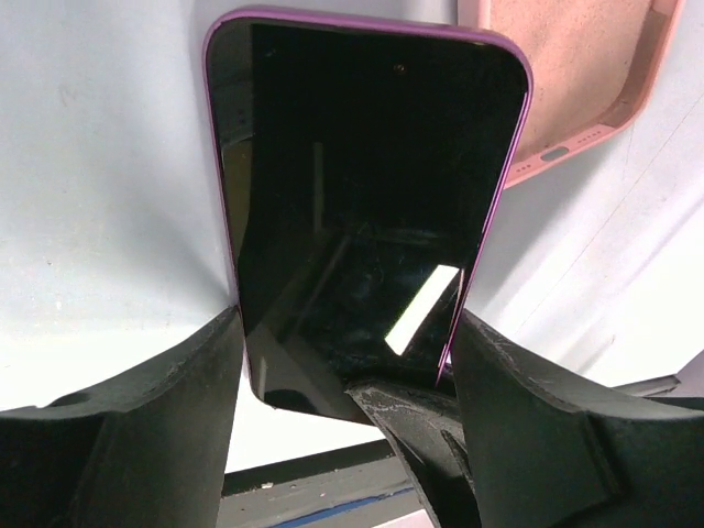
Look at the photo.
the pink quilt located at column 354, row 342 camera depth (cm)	Pink quilt not visible.
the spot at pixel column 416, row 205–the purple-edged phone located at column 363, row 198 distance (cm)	1.4
